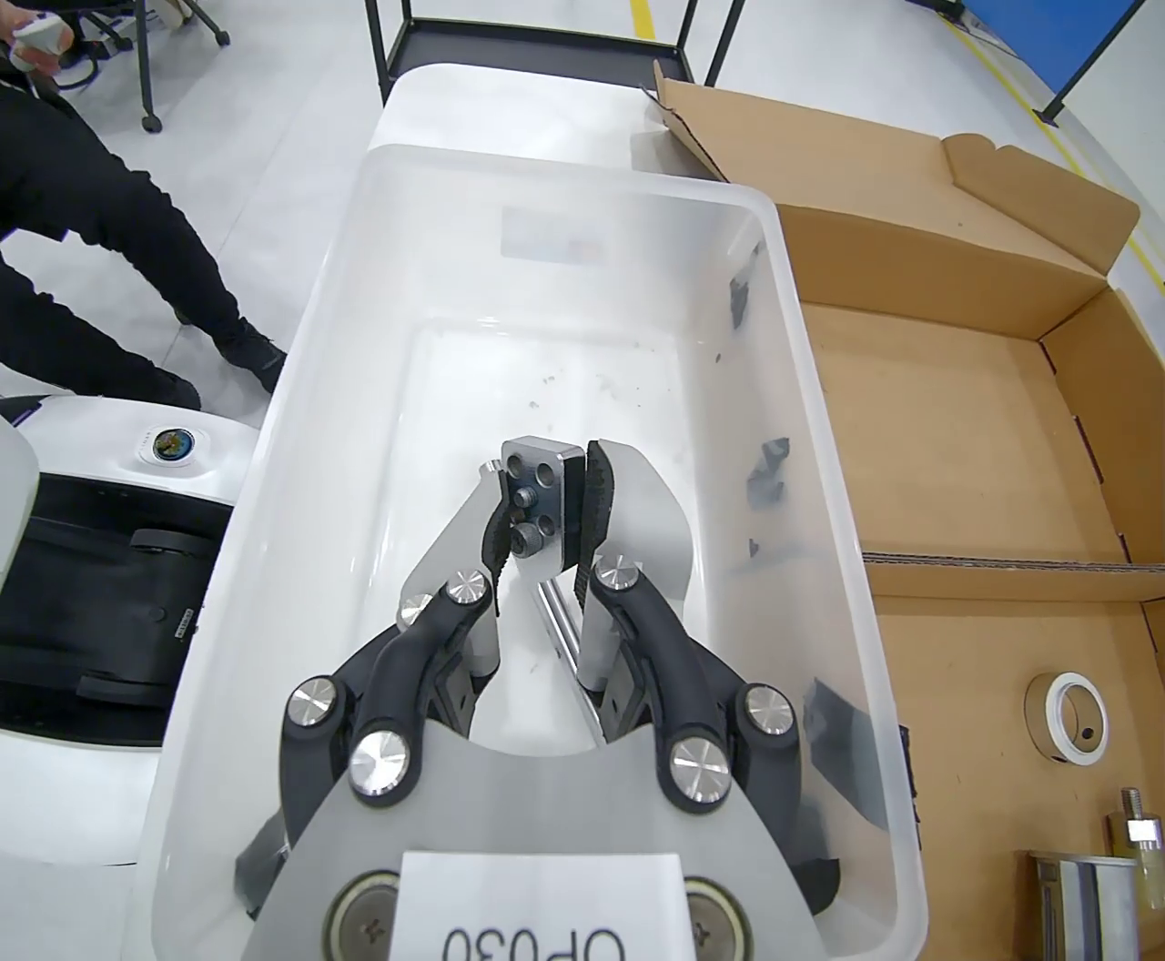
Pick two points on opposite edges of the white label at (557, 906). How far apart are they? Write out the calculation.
Physical span ≈ 3.2 cm
Opposite edges: (396, 906), (687, 906)
Span in the image = 687 − 396 = 291 px
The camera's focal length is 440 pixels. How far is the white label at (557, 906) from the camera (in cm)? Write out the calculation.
Depth = focal length × physical span ÷ span in the image = 440 × 3.2 ÷ 291 = 4.8 cm
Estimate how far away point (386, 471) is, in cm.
23.8
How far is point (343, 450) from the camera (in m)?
0.205
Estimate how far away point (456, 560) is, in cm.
9.7
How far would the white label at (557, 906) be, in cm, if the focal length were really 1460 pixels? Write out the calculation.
Depth = focal length × physical span ÷ span in the image = 1460 × 3.2 ÷ 291 = 16.1 cm
